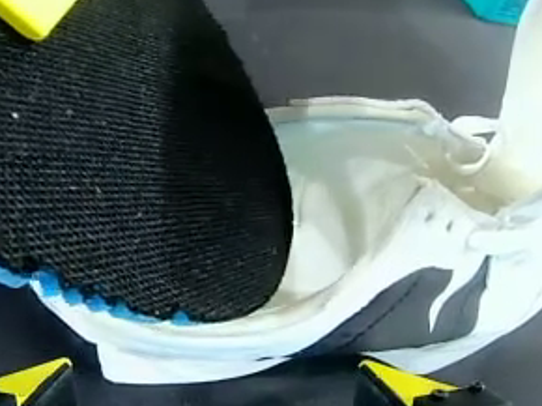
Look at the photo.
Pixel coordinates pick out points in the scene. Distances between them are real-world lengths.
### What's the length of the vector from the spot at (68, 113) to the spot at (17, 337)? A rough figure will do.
17 centimetres

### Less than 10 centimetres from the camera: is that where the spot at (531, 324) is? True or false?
false

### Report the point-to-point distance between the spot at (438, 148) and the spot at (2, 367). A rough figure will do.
22 centimetres

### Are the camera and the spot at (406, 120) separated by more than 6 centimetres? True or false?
true

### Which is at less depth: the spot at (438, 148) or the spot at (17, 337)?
the spot at (438, 148)

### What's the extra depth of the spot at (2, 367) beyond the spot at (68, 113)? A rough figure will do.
10 centimetres

